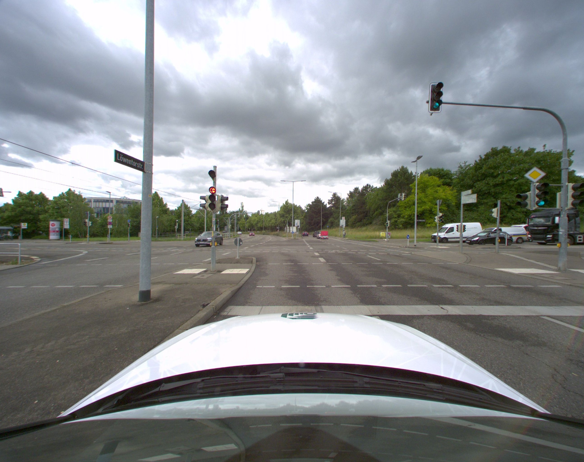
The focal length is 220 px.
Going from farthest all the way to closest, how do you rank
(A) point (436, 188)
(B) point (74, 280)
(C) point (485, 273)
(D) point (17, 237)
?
(D) point (17, 237) → (A) point (436, 188) → (C) point (485, 273) → (B) point (74, 280)

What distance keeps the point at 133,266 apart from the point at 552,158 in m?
62.6

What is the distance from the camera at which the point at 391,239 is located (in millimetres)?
36145

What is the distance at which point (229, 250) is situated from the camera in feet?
58.8

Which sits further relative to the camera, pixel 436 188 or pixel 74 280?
pixel 436 188

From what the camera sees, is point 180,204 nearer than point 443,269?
No

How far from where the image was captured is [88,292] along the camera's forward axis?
5538 millimetres

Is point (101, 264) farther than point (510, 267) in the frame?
Yes

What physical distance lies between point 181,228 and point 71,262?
61573 millimetres

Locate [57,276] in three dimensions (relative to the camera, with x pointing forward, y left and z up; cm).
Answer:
(767, 839, -163)

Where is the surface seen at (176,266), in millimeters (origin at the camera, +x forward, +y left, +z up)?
(9433, 5139, -1584)

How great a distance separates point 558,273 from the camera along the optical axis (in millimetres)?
7319

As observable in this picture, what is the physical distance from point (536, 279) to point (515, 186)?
48.6 metres

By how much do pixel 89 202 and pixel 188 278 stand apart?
88.9 meters

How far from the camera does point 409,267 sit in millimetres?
8898

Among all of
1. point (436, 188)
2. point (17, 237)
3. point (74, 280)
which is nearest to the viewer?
point (74, 280)

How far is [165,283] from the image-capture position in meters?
6.26

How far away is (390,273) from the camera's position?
7688mm

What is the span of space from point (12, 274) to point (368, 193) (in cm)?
6307

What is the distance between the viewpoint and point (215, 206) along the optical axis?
794 centimetres

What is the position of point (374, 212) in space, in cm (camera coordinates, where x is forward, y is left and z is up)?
(6830, -2450, 522)

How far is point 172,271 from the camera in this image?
826 centimetres

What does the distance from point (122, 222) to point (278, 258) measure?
4877 cm
